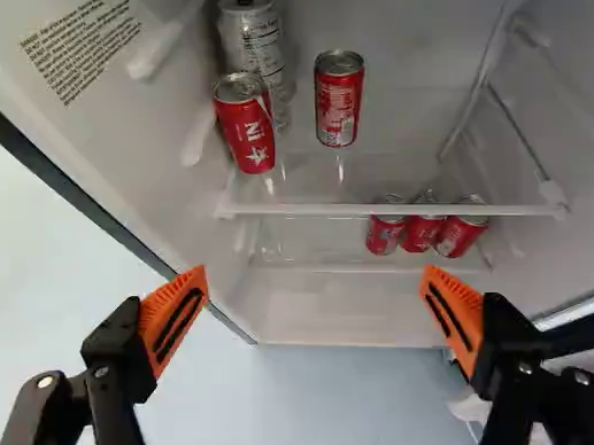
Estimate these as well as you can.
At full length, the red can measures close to 11.0 cm.
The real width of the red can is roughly 5.3 cm.
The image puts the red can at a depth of 31.4 cm.
